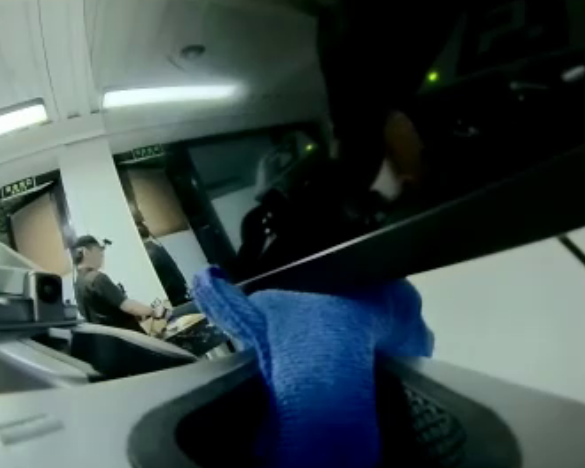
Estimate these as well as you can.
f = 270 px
**Question:** What's the z-distance of the spot at pixel (103, 41) from the camera?
(A) 2.28 m
(B) 1.58 m
(C) 3.30 m
**Answer:** B

**Question:** I'm trying to tell which is farther from the camera, the spot at pixel (96, 224) or the spot at pixel (192, 346).
(A) the spot at pixel (192, 346)
(B) the spot at pixel (96, 224)
**Answer:** B

**Question:** Camera-to-spot at pixel (206, 346) range?
(A) 1.91 m
(B) 1.20 m
**Answer:** B

**Question:** camera to the spot at pixel (100, 190) distance pls
(A) 4.44 m
(B) 0.64 m
(C) 2.32 m
(D) 1.22 m
**Answer:** C

**Question:** Depth estimate for the spot at pixel (96, 199), please.
(A) 2.30 m
(B) 7.33 m
(C) 4.11 m
(D) 13.08 m
**Answer:** A

**Question:** How much is the distance from the spot at pixel (206, 346) to the spot at pixel (100, 190)?
(A) 4.40 m
(B) 2.06 m
(C) 0.45 m
(D) 0.96 m
**Answer:** B

